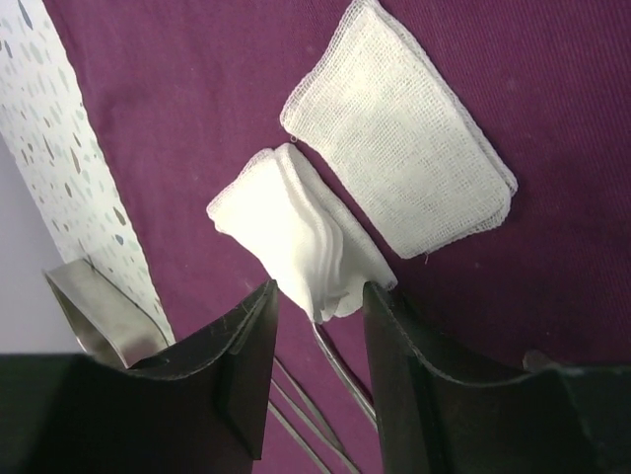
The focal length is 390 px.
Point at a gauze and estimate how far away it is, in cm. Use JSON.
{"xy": [376, 109], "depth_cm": 11.2}
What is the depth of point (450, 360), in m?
0.075
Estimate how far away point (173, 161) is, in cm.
21.2
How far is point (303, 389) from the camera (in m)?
0.228
